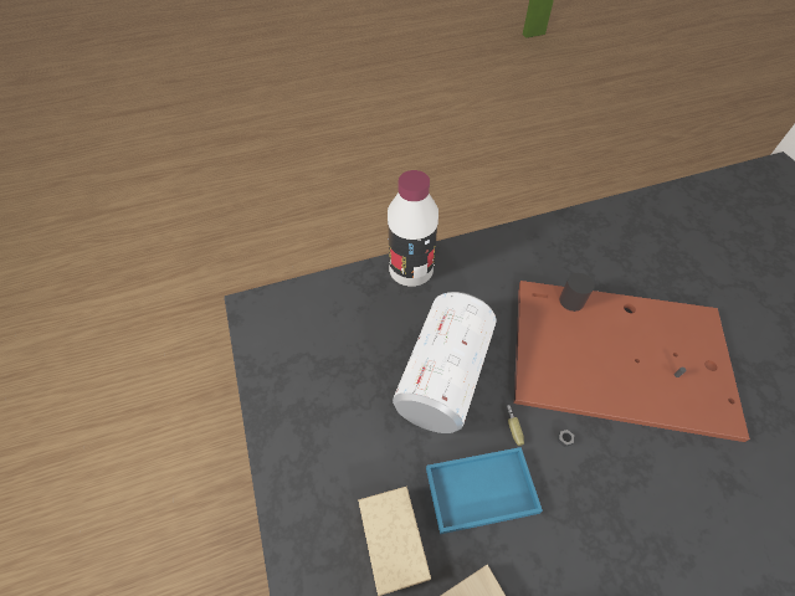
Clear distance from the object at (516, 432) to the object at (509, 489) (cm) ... 0.4
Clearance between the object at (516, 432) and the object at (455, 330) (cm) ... 3.9
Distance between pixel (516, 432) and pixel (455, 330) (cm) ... 11.0
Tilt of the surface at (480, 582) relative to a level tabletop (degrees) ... 0
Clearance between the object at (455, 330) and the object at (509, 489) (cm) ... 2.3
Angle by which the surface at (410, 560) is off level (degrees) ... 0
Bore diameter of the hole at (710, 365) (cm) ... 1.2
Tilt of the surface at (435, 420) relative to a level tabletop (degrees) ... 90
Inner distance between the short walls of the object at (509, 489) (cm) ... 8.1
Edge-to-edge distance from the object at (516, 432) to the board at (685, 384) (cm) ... 0.7
